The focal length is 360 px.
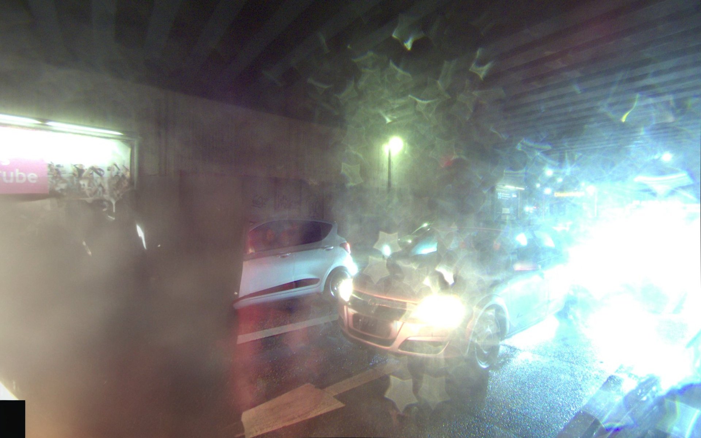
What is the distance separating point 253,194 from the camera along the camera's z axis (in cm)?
1210

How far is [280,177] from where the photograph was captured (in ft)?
42.0

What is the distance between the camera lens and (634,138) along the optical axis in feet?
58.8

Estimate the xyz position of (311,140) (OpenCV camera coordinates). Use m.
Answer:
(-1.31, -2.70, 13.63)

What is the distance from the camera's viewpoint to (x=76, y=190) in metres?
8.83

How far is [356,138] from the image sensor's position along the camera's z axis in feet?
49.9

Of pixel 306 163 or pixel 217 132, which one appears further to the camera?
pixel 306 163

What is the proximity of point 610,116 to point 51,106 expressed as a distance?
18563 millimetres

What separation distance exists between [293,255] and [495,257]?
3.03 meters

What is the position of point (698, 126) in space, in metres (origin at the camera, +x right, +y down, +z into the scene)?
(14.80, -3.56, 15.22)

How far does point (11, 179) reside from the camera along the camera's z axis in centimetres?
804

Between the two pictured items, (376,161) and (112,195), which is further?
(376,161)

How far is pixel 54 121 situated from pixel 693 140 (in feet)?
83.9

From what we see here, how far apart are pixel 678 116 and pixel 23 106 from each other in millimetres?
20654

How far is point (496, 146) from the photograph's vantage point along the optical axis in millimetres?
20910

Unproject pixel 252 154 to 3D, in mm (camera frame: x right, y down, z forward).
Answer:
(-3109, -1922, 12033)

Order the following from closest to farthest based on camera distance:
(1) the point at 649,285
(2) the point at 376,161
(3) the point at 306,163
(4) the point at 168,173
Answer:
(1) the point at 649,285 < (4) the point at 168,173 < (3) the point at 306,163 < (2) the point at 376,161

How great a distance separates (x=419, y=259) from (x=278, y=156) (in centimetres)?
929

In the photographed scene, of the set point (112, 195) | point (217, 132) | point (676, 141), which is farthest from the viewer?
point (676, 141)

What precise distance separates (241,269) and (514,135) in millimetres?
16466

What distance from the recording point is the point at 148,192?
9.98m

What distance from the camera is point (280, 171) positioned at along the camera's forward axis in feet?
41.9
